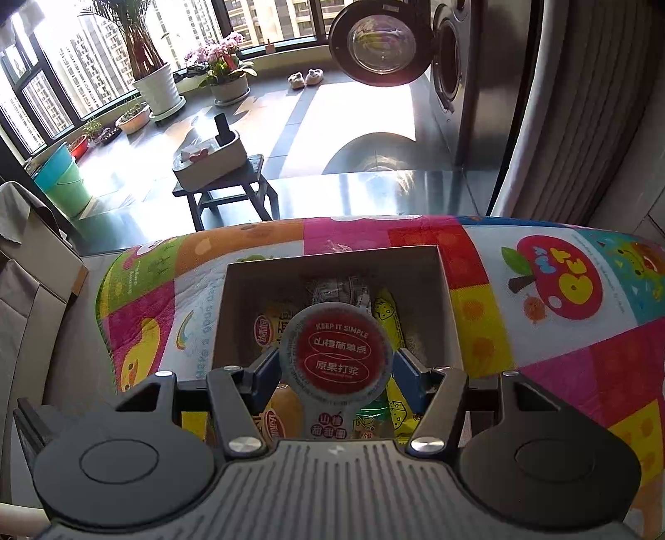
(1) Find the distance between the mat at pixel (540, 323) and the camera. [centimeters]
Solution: ~26.1 centimeters.
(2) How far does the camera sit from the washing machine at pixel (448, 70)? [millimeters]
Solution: ~754 millimeters.
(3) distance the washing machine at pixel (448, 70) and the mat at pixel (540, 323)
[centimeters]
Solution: ~88.1 centimeters.
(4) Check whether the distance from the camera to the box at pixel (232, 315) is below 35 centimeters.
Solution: Yep.
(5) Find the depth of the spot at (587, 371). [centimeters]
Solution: ~22.9 centimeters.
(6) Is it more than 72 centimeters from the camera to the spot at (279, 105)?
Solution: Yep.
